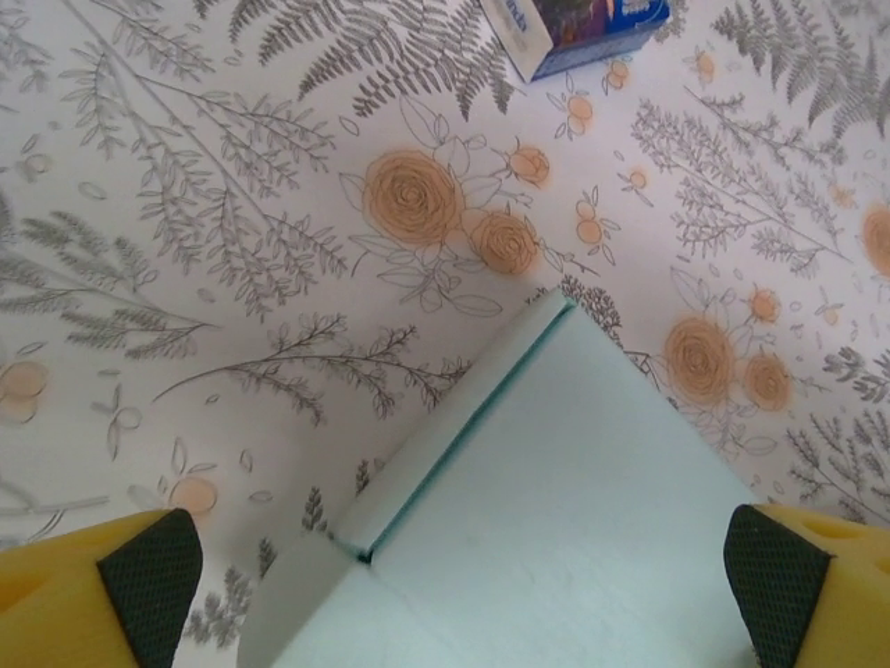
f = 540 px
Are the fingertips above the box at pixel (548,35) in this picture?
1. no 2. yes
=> 1
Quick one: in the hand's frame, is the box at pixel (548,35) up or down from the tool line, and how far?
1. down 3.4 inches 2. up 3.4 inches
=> 2
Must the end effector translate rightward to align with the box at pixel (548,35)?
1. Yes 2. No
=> 1
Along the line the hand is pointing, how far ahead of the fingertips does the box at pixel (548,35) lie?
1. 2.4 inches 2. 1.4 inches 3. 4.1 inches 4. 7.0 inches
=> 4
